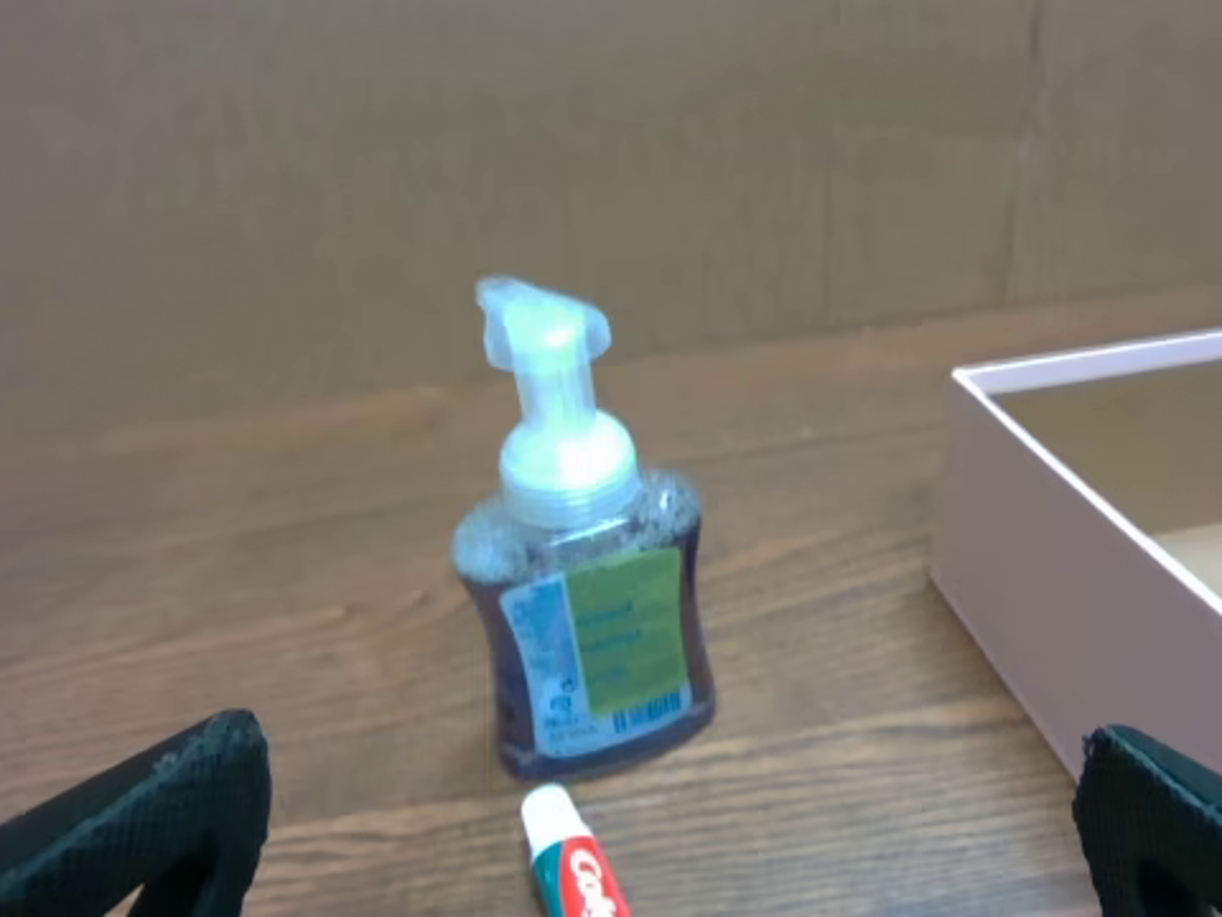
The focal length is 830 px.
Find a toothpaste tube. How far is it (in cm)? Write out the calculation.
Position in the image: (579, 867)
Endpoints: (535, 873), (597, 845)
Size in the image = sqrt((597 - 535)**2 + (873 - 845)**2) = 68 px
Physical size ~ 2.0 cm
Distance = focal length * physical size / size in the image = 830 * 2.0 / 68 = 24.4 cm
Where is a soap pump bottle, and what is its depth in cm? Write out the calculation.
Position in the image: (571, 548)
Endpoints: (457, 533), (698, 514)
Size in the image = sqrt((698 - 457)**2 + (533 - 514)**2) = 242 px
Physical size ~ 7.7 cm
Distance = focal length * physical size / size in the image = 830 * 7.7 / 242 = 26.4 cm
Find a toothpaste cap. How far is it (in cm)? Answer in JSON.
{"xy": [551, 813], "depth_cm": 26.5}
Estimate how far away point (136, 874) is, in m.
0.073
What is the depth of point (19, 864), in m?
0.061
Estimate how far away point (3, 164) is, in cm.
49.7
